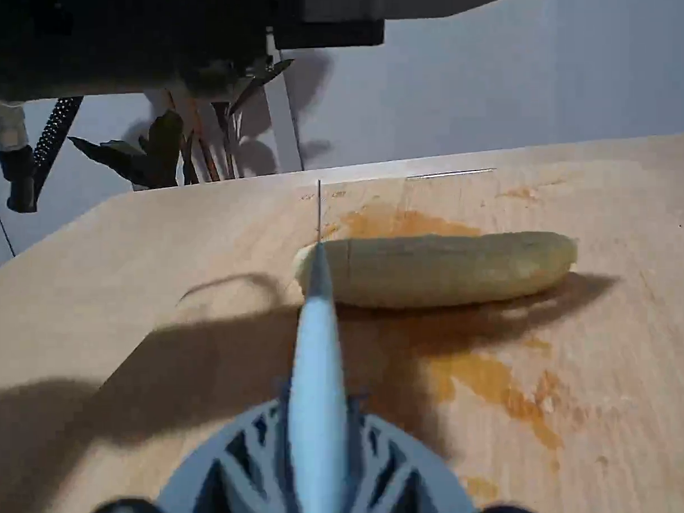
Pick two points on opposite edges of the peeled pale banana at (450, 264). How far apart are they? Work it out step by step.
Real size: about 2.8 cm
Edges: (449, 236), (452, 305)
Size in pixels = sqrt((452 - 449)^2 + (305 - 236)^2) = 69 px
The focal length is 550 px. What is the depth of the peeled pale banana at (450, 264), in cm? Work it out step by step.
Distance = focal length * real size / size in pixels = 550 * 2.8 / 69 = 22.3 cm
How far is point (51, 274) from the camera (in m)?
0.409
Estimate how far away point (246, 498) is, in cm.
8.3
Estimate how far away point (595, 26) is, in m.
1.219
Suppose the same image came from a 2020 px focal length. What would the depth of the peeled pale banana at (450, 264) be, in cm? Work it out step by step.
Distance = focal length * real size / size in pixels = 2020 * 2.8 / 69 = 82.0 cm
